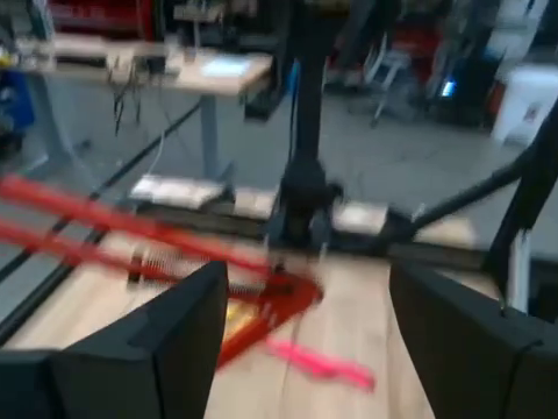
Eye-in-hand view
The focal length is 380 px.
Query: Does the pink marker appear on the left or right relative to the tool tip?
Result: right
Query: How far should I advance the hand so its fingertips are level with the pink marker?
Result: 30.7 cm
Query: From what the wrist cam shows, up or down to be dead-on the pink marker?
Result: down
